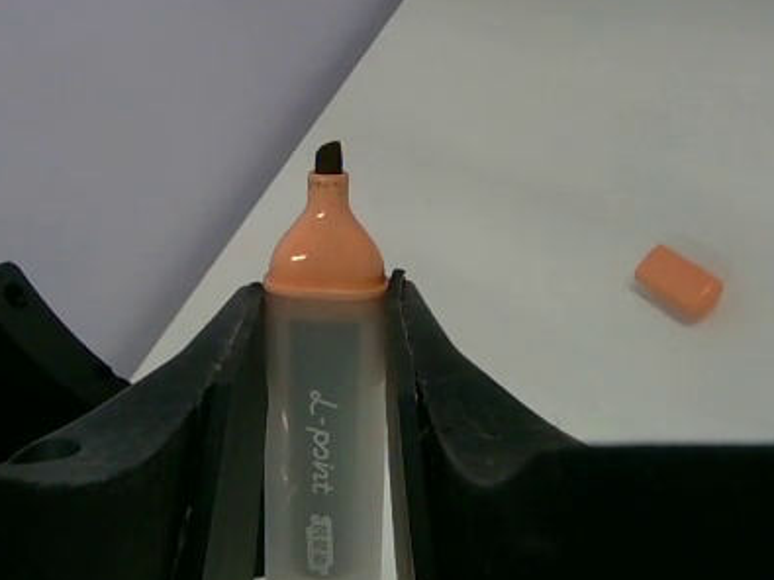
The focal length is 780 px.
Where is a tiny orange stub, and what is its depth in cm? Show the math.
Pixel: (690, 290)
Edge pixels: (644, 260), (714, 307)
Span in pixels = sqrt((714 - 644)^2 + (307 - 260)^2) = 84 px
True span ≈ 4.1 cm
Distance = focal length * true span / span in pixels = 780 * 4.1 / 84 = 38.1 cm
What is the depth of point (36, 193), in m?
0.543
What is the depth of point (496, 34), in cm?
58.0
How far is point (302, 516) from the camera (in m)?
0.148
